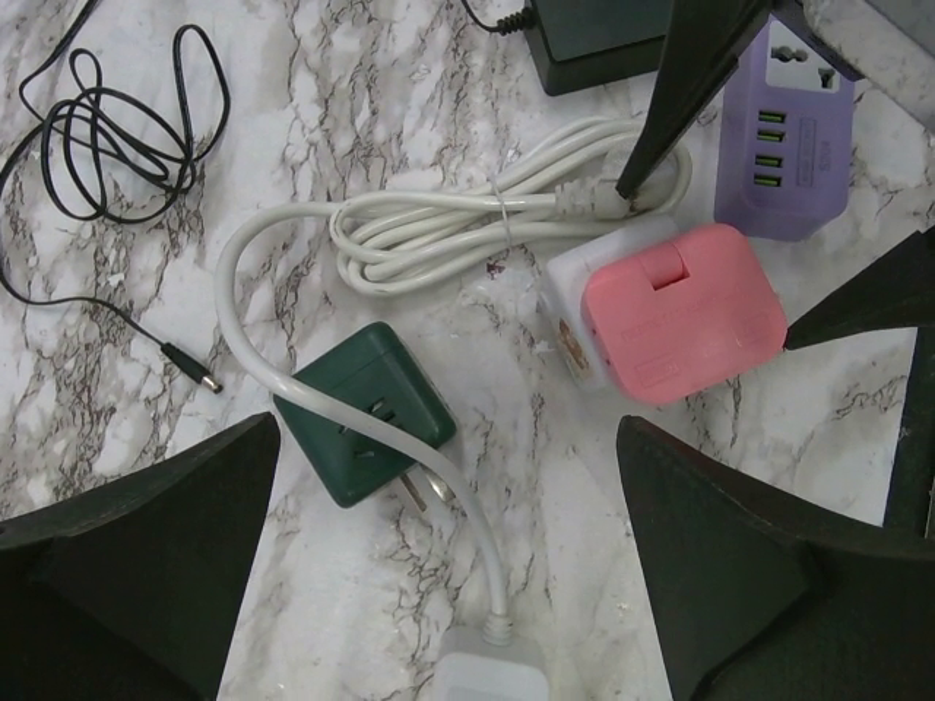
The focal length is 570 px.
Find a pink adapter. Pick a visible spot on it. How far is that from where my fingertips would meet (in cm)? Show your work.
Where the fingertips would meet: at (446, 430), depth ≈ 14.9 cm
Pink adapter: at (682, 314), depth ≈ 20.8 cm
Ahead = object depth − fingertip depth = 20.8 − 14.9 = 5.9 cm
Right of the fingertips ≈ 8.3 cm
Down from the fingertips ≈ -3.4 cm
Distance = √(ahead² + right² + down²) = √(5.9² + 8.3² + (-3.4)²) = 10.7 cm
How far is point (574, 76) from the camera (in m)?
0.287
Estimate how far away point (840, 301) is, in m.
0.212
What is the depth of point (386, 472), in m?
0.225
